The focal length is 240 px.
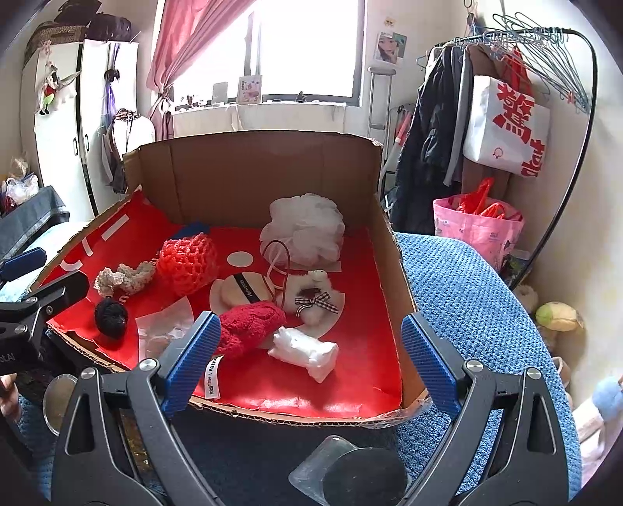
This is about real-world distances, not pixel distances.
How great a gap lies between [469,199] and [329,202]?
68.3 centimetres

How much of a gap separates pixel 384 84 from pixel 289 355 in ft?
5.599

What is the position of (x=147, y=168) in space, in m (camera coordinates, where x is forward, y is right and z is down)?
(0.294, -0.249, -0.123)

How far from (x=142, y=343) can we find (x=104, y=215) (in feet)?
0.657

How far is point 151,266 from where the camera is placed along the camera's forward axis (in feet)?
0.759

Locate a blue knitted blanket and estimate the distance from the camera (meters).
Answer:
[467,296], 0.240 meters

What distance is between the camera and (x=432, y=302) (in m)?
0.233

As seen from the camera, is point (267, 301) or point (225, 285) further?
point (225, 285)

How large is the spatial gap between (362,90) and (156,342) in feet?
5.816

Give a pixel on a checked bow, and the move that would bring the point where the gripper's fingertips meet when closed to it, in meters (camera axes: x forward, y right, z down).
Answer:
(315, 298), offset (0.085, 0.005, 0.008)

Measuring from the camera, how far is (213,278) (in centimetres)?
23.1

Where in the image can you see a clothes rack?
(545, 78)

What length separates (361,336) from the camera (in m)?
0.188

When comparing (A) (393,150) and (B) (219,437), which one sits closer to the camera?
(B) (219,437)

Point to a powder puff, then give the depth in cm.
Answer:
(240, 292), 21.8 cm

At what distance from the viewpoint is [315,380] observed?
0.155m

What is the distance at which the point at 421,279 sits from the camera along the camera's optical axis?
0.879 feet

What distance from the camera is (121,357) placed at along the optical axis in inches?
5.69

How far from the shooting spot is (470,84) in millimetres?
558

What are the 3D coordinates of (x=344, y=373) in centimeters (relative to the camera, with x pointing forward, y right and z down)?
(16.4, 2.7, 9.5)

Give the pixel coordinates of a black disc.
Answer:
(351, 471)

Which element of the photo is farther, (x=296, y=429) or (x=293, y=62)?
(x=293, y=62)
